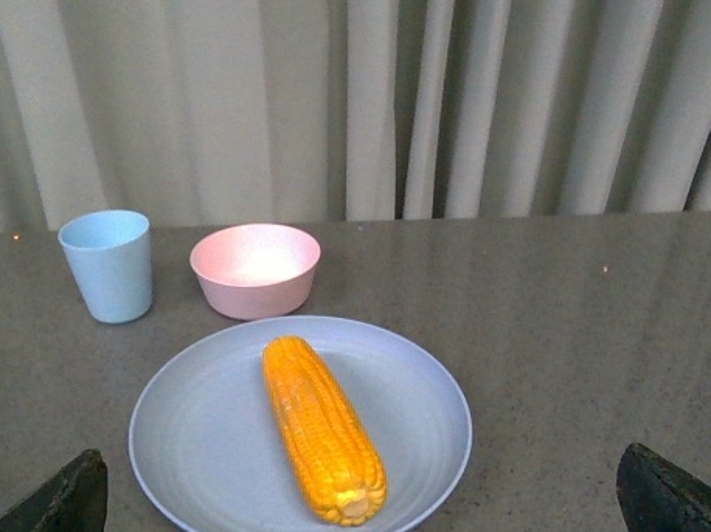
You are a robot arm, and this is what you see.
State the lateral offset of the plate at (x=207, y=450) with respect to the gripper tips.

3.0 in to the left

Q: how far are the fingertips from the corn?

10.1 in

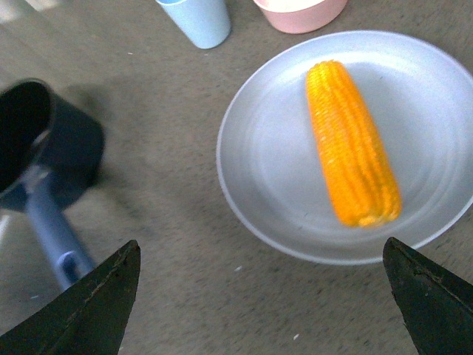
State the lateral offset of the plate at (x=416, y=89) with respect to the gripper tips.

6.0 in to the right

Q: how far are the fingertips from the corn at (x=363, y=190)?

5.5 in

